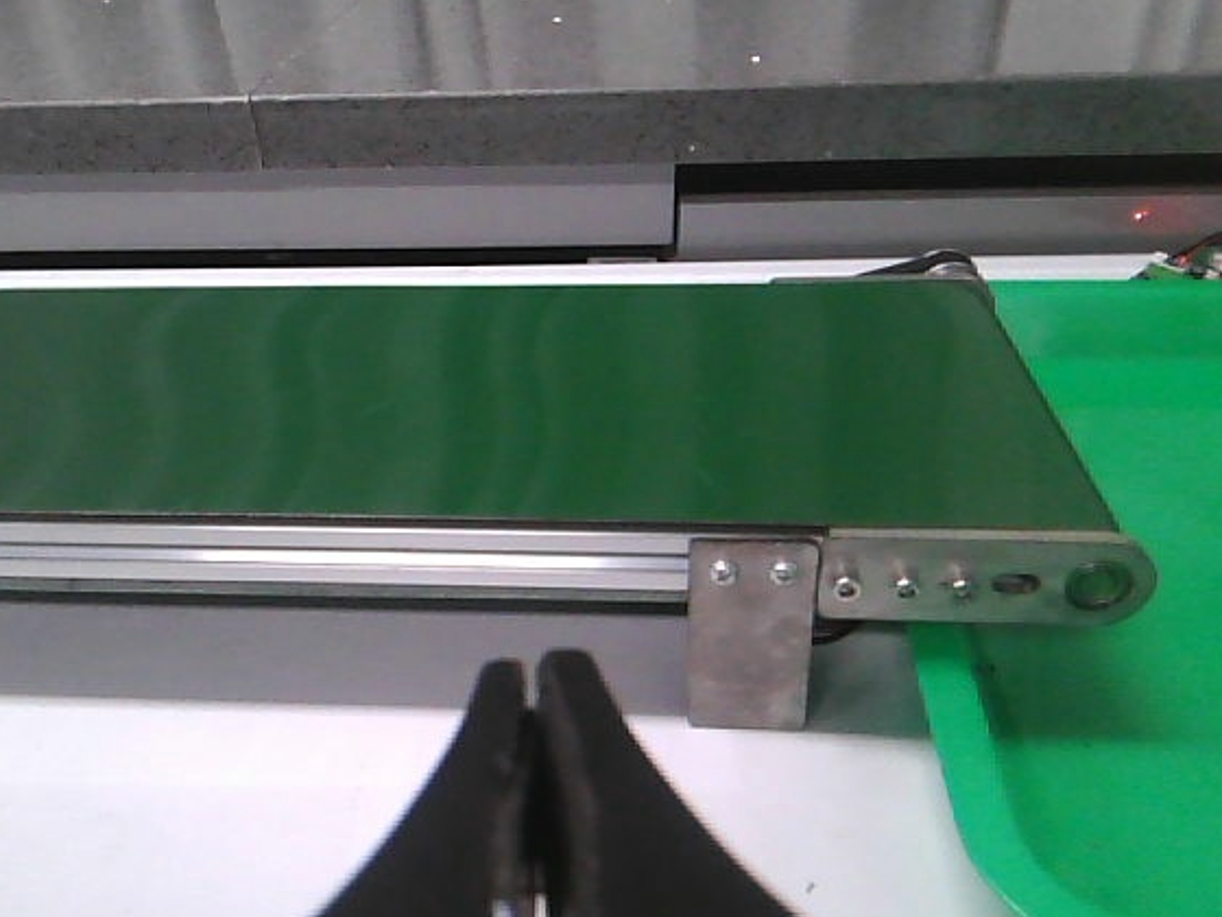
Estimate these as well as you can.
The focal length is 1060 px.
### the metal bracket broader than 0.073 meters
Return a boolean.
false

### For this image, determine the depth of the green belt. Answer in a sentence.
Along the camera's viewing axis, the green belt is 0.352 meters out.

